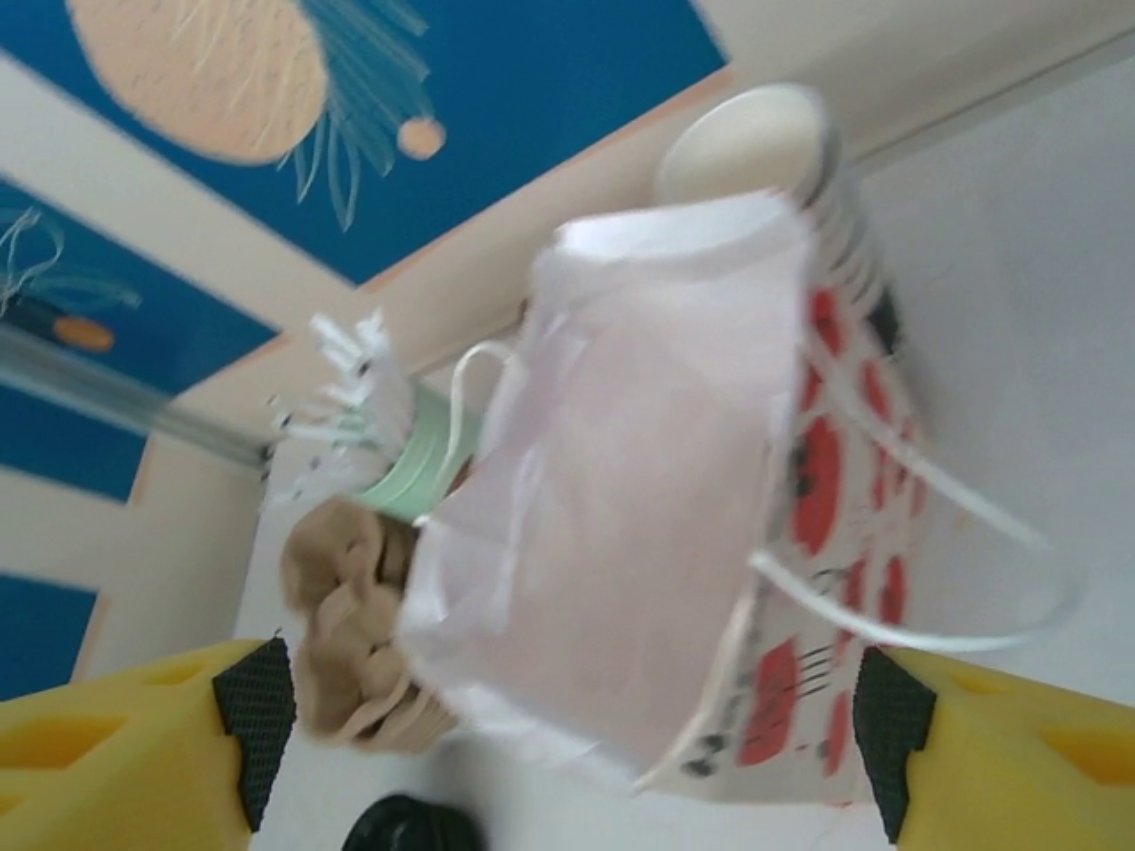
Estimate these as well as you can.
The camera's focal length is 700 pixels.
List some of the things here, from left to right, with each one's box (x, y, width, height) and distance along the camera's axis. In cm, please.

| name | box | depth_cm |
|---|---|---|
| blue wall art | [0, 0, 724, 284] | 55.3 |
| blue wall art | [0, 179, 275, 216] | 70.7 |
| brown cardboard cup carrier | [282, 500, 174, 253] | 62.5 |
| light green bucket | [355, 385, 126, 138] | 51.8 |

